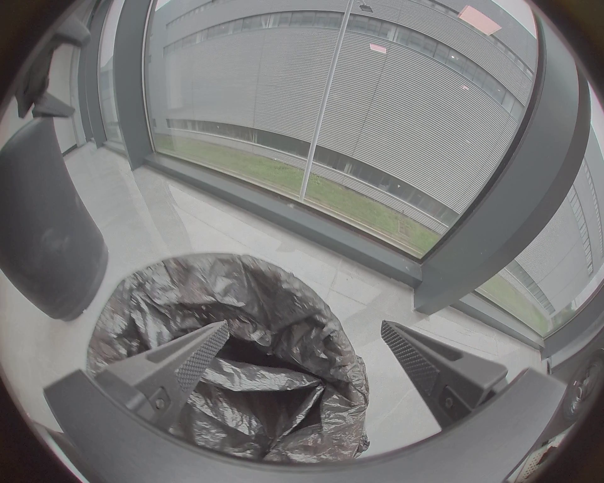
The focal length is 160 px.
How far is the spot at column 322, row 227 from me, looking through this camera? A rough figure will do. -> The depth is 49 cm.
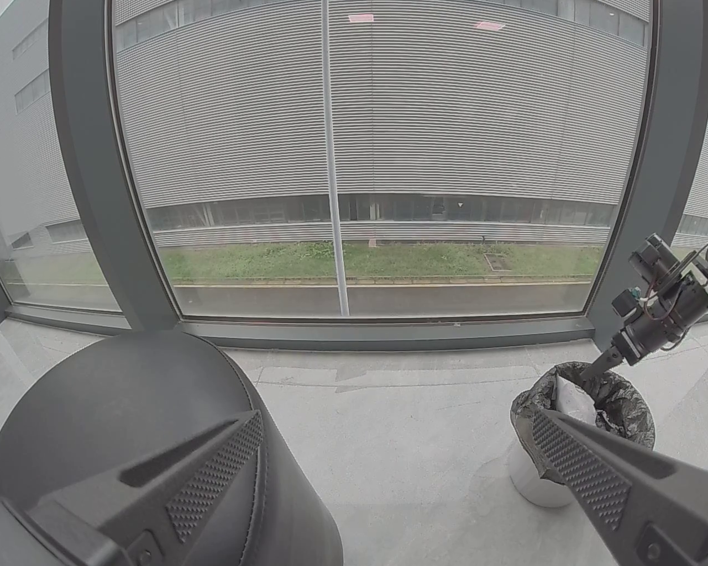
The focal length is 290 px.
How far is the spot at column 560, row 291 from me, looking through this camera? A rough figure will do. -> The depth is 76 cm.
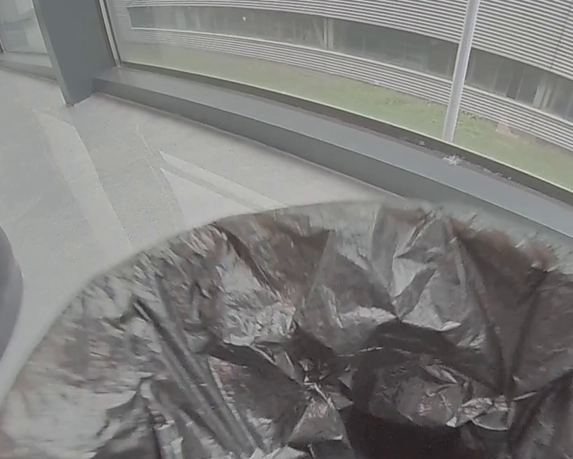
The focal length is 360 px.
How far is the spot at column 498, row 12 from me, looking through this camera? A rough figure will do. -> The depth is 35 cm.
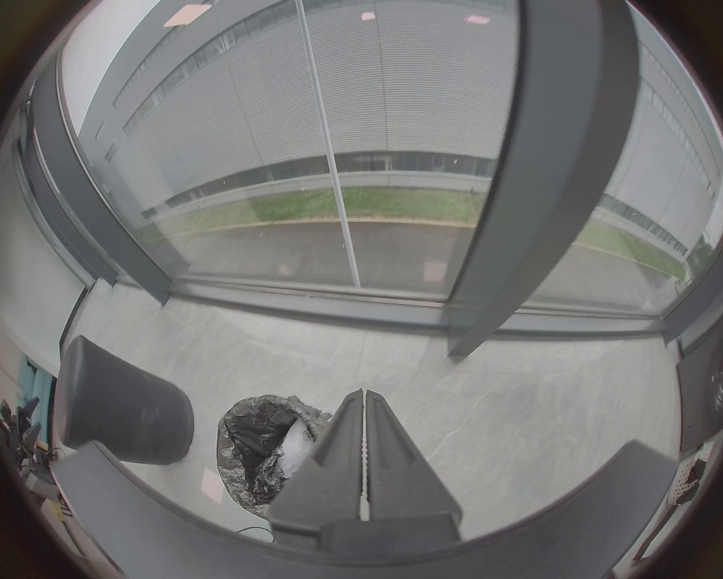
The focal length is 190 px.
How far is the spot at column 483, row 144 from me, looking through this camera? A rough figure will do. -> The depth is 24 cm.
